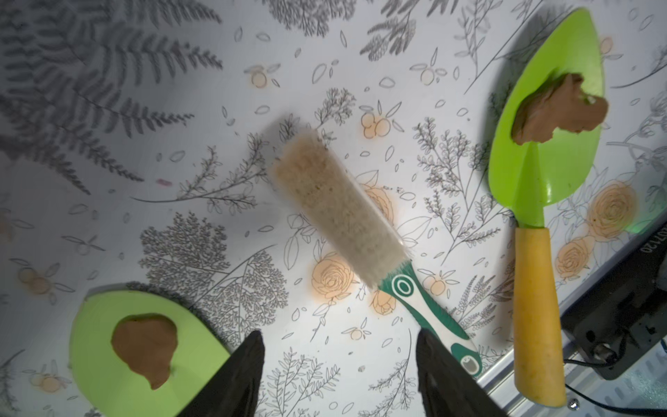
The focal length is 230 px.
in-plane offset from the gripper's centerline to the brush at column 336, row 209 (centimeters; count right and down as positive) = [-0.1, -3.6]
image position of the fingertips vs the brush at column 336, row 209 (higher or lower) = lower
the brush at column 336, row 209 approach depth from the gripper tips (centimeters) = 3.8
